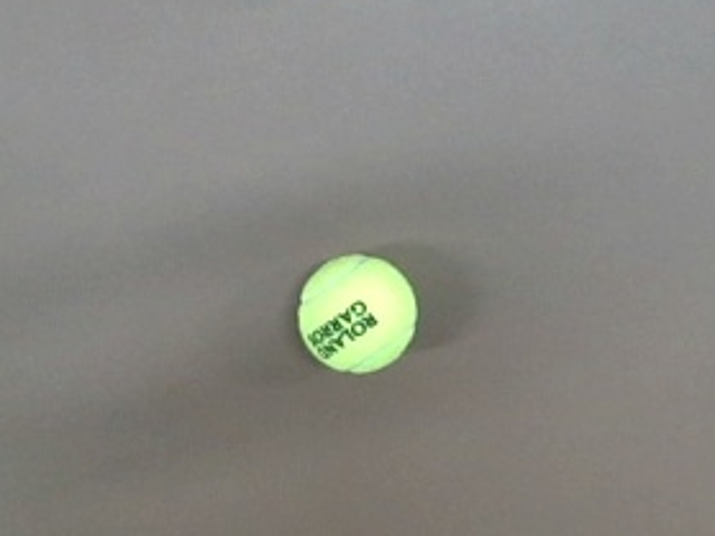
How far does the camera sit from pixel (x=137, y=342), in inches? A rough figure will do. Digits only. 25
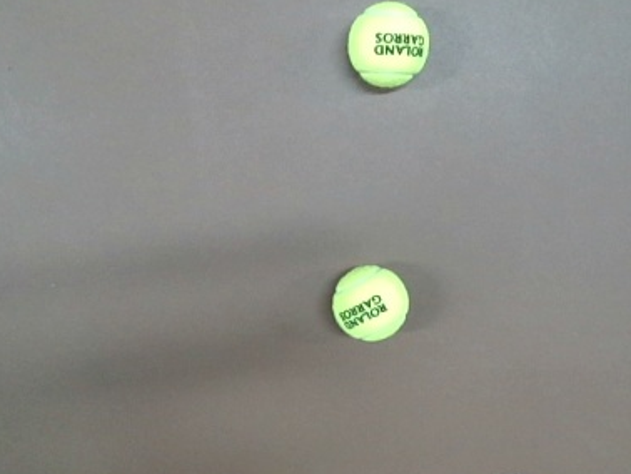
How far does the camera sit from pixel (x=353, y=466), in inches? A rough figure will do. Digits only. 25
